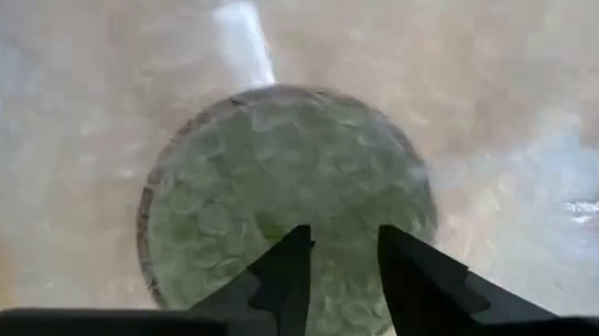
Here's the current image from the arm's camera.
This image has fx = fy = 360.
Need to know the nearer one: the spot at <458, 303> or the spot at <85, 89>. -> The spot at <458, 303>.
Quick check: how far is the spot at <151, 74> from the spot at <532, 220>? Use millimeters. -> 256 mm.
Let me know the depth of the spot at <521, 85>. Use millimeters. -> 217 mm.
